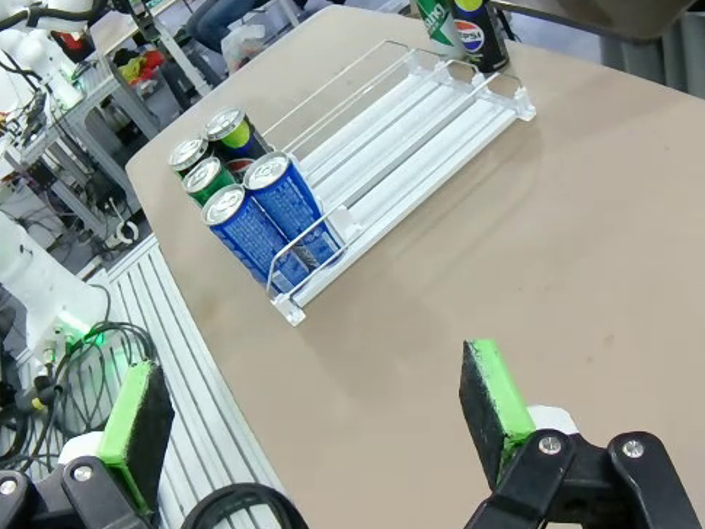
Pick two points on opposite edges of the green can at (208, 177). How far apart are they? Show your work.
True size ≈ 4.9 cm
Edges: (187, 193), (224, 167)
Size in pixels = √((224 - 187)² + (193 - 167)²) = 45 px
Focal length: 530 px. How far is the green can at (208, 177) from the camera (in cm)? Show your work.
Depth = focal length × true size / size in pixels = 530 × 4.9 / 45 = 57.7 cm
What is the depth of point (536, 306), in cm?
43.9
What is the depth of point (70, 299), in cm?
92.4
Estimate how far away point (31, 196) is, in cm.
299.5
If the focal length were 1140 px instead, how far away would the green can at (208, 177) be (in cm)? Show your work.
Depth = focal length × true size / size in pixels = 1140 × 4.9 / 45 = 124.1 cm
